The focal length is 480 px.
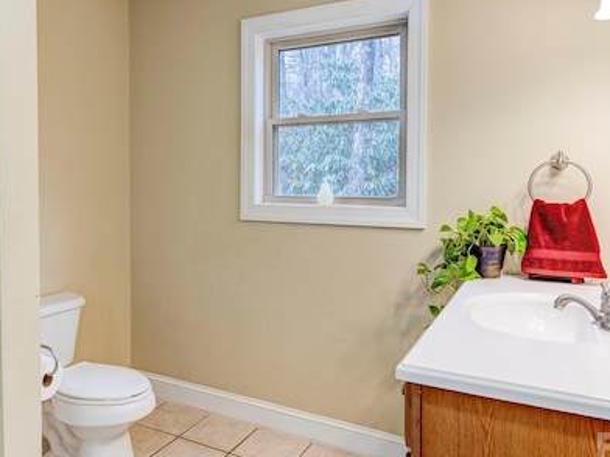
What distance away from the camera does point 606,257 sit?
187 cm

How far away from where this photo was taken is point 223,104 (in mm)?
2442

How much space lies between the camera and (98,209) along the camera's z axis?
8.26 feet

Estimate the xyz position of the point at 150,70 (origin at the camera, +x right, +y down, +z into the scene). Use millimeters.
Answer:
(-879, -896, 2590)

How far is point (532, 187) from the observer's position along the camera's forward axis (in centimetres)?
193

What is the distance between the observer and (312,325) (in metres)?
2.37

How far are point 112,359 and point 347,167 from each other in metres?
1.68

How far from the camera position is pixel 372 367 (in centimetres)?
226

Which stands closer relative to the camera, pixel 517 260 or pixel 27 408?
pixel 27 408

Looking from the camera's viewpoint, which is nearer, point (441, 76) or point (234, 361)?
point (441, 76)

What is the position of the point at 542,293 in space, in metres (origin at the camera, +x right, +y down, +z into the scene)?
(0.76, 0.20, 1.66)

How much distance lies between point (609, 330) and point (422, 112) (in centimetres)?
108

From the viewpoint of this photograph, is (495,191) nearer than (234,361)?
Yes

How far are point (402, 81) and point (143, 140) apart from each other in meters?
1.45

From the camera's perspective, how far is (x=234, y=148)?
2.44 m

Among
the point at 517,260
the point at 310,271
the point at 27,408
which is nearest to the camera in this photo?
the point at 27,408

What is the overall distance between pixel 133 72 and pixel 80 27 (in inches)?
15.4

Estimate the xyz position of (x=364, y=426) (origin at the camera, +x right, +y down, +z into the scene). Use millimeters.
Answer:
(261, 894, 2296)

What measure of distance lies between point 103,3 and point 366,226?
184cm

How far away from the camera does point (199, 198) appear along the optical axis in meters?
2.55

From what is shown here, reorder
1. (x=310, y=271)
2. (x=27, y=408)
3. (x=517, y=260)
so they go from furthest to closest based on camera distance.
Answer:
(x=310, y=271) > (x=517, y=260) > (x=27, y=408)

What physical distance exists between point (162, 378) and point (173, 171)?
1.17 meters

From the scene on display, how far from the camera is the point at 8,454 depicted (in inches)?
44.2
